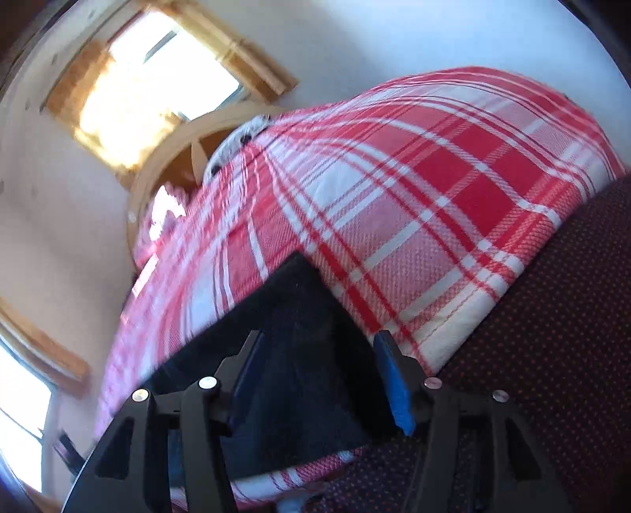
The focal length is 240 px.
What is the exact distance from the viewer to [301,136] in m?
0.508

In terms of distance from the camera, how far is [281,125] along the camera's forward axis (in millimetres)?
975

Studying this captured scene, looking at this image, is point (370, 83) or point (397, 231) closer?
point (397, 231)

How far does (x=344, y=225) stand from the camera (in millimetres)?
153

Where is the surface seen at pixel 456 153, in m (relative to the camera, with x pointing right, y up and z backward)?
(0.091, 0.077, -0.126)

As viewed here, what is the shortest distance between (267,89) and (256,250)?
6.035 feet

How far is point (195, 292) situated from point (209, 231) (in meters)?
0.355

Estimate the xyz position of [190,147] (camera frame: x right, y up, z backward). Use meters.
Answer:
(-0.974, 0.939, -1.494)

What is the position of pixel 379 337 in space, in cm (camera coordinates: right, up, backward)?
(2.7, -2.9, -10.1)

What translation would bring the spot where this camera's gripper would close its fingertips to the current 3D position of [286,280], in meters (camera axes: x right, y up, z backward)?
(-0.021, 0.030, -0.019)

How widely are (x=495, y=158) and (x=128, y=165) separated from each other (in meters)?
2.228

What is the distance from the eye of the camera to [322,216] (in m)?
0.169

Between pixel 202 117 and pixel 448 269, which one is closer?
pixel 448 269

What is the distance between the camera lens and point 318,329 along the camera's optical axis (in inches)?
4.97

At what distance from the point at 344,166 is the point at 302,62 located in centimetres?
197.6

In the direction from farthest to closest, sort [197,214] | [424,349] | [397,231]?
1. [197,214]
2. [397,231]
3. [424,349]

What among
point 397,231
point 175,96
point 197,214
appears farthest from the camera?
point 175,96

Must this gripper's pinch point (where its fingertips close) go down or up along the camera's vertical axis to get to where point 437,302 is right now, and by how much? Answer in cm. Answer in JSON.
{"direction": "up", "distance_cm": 2.2}

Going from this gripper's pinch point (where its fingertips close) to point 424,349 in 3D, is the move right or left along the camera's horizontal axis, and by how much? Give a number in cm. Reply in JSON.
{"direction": "right", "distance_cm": 4.8}

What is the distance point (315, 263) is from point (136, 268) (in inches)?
94.26

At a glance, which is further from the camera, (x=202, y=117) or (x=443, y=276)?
(x=202, y=117)

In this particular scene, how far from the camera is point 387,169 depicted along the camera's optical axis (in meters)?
0.153

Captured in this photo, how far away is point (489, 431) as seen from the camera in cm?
4.5

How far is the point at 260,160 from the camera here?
686 millimetres

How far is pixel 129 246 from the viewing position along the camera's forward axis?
5.517ft

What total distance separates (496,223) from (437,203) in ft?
0.120

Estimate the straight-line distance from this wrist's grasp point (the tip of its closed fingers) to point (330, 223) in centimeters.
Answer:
7.5
